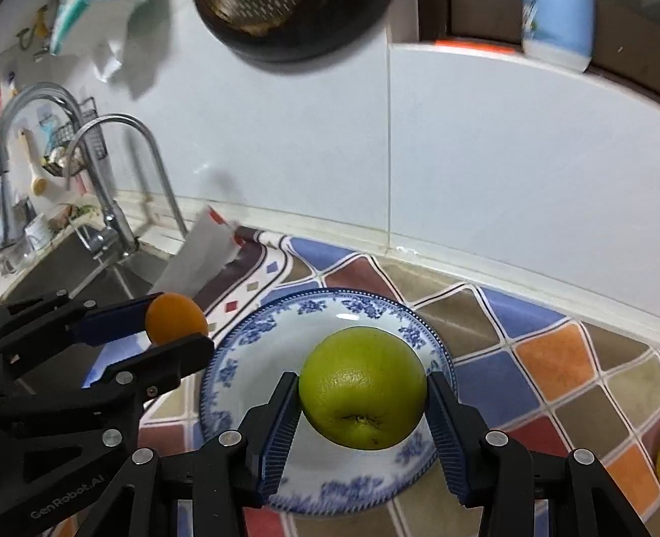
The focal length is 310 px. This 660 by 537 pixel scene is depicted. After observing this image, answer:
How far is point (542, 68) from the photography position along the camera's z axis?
148 millimetres

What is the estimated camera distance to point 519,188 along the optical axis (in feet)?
0.704

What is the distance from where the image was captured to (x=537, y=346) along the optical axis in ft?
0.776

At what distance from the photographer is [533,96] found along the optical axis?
16.5 centimetres

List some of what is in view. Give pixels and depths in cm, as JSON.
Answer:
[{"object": "large green apple", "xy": [365, 387], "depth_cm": 9.2}, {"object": "plate", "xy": [328, 495], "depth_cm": 16.9}, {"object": "orange", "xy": [176, 317], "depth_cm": 13.5}]

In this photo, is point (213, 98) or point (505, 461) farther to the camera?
point (213, 98)

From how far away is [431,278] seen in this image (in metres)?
0.287

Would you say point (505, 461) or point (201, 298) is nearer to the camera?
point (505, 461)

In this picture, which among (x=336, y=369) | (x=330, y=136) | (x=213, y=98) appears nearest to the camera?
(x=336, y=369)

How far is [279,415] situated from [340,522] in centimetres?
15.1

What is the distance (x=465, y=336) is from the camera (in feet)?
0.883

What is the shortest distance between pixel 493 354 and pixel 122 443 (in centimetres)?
28.6

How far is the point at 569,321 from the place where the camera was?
0.218 meters

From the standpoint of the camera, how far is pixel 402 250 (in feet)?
1.033

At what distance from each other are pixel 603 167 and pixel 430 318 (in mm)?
214

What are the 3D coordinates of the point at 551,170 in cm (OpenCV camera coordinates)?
(17.0, -8.2, 19.0)

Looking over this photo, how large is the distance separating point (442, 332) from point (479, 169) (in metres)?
0.154

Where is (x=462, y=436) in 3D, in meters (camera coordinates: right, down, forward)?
(0.034, 0.044, 0.067)
